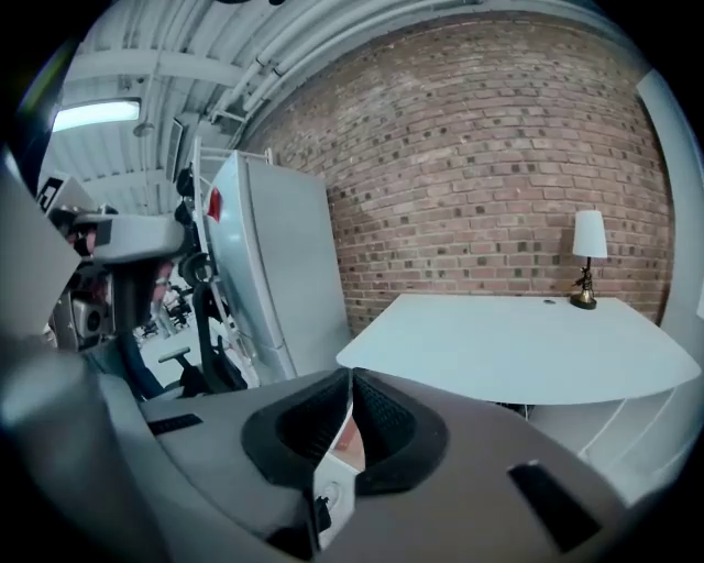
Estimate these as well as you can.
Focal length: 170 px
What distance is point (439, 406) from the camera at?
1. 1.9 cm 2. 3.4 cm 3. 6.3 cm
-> 3
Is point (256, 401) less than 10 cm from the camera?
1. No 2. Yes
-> 2
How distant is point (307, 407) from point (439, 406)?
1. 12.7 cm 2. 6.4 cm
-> 2
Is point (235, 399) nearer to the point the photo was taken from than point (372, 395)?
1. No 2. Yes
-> 2
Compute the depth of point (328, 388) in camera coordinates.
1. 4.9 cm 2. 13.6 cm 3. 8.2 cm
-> 3
